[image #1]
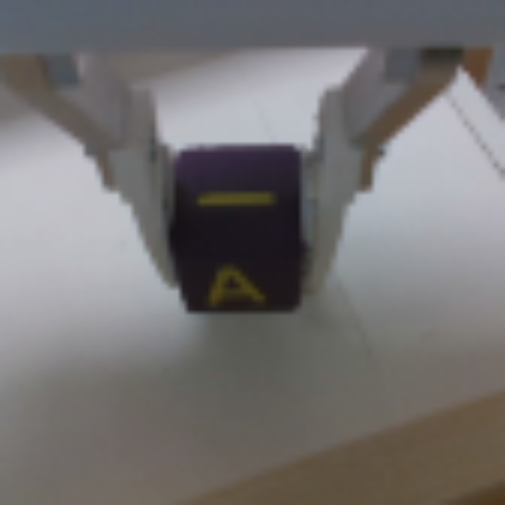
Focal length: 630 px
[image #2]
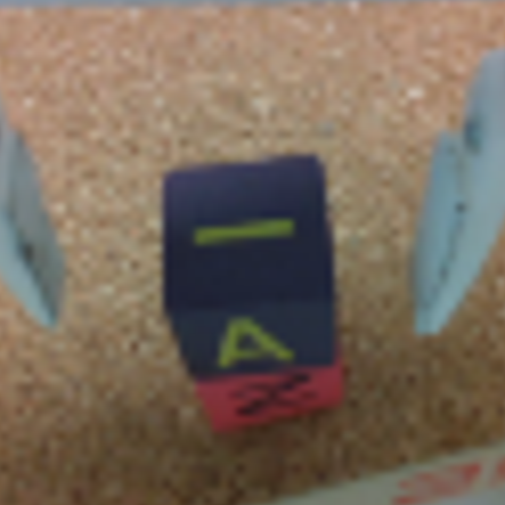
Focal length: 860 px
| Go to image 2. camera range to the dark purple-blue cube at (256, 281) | 169 mm |
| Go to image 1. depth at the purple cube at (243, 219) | 190 mm |
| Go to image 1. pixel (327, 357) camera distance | 203 mm |
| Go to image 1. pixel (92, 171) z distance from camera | 251 mm |
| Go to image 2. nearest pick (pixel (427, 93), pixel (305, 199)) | pixel (305, 199) |
